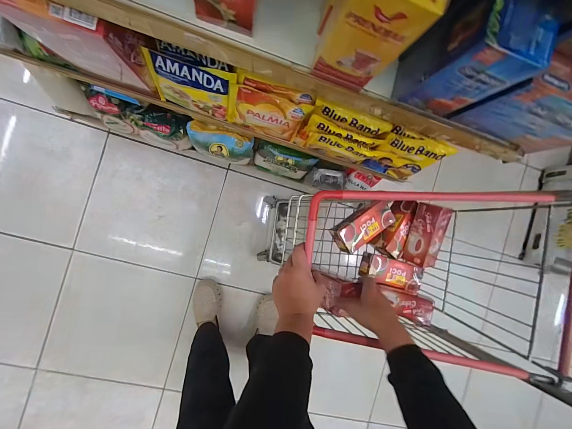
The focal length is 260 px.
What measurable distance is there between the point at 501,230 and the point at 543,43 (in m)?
1.179

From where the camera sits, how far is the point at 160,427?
3.003 ft

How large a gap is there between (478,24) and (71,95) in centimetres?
81.4

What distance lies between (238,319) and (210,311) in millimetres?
141

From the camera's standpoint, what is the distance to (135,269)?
101.5cm

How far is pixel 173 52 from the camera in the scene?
1.386ft

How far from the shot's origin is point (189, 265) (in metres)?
0.926

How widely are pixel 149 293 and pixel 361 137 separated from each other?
101.8 cm

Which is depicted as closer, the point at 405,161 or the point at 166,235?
the point at 405,161

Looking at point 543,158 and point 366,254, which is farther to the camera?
point 543,158

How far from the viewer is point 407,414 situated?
31.8cm

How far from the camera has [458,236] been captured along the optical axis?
1.233m

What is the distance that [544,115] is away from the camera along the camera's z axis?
0.844 feet

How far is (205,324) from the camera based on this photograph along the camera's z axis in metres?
0.834

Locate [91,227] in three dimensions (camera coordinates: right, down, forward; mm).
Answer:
(-648, 44, 861)

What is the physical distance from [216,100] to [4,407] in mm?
1190

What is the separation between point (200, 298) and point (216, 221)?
0.875 ft

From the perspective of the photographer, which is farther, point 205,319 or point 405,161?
point 205,319

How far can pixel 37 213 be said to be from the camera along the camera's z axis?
0.832 m

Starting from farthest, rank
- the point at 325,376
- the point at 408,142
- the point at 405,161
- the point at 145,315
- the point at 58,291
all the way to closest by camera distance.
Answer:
the point at 325,376 > the point at 145,315 > the point at 58,291 > the point at 405,161 > the point at 408,142

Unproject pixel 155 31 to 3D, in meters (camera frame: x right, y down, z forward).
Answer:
(-0.146, -0.204, 0.289)

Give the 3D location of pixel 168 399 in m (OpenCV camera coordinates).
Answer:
(-0.420, 0.664, 0.929)

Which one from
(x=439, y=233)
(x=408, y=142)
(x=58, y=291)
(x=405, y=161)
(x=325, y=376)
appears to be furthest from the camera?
(x=325, y=376)
